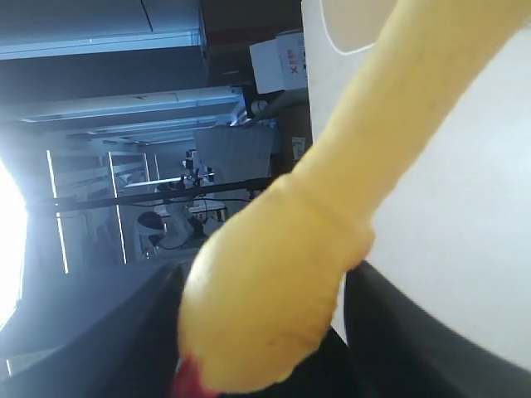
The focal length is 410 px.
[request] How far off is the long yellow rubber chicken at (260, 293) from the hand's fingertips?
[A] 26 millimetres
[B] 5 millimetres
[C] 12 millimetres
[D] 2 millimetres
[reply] A
